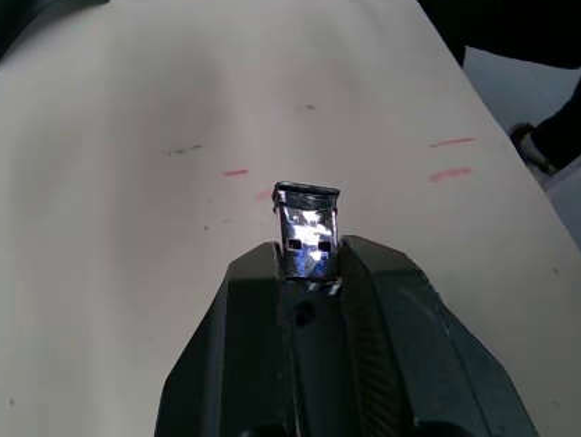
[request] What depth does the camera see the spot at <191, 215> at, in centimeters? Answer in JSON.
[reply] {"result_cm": 24}
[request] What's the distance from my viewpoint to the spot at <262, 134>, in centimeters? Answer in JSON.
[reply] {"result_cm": 27}
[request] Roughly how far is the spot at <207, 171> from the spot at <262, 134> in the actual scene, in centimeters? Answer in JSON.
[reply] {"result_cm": 4}
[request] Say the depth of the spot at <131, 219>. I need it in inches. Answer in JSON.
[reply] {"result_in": 9}
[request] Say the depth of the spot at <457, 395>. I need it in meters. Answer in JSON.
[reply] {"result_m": 0.06}
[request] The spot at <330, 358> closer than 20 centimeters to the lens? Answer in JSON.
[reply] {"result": true}
